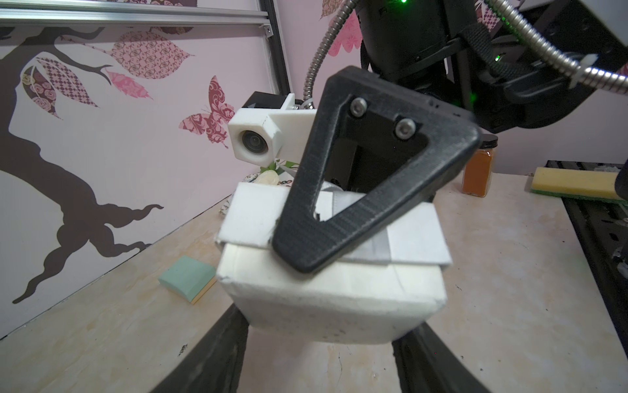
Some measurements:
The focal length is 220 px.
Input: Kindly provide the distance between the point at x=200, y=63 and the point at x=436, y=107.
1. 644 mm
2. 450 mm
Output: 1
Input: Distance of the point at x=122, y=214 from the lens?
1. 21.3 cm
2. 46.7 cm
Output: 2
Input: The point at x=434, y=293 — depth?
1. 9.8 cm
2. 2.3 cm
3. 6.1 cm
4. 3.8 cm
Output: 3
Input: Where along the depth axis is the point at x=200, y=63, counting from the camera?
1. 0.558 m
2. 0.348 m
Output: 1
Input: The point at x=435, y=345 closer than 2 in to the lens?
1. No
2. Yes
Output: 1
